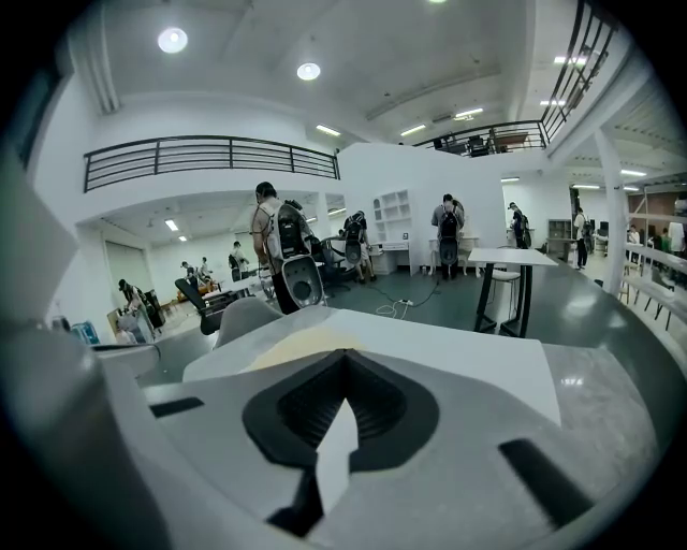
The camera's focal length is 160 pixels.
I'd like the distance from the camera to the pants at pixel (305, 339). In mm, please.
500mm

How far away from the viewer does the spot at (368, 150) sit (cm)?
370.7cm

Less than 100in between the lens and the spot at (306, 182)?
no

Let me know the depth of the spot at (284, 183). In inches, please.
138.2in

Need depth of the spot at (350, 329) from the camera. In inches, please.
22.2in

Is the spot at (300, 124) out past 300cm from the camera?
yes

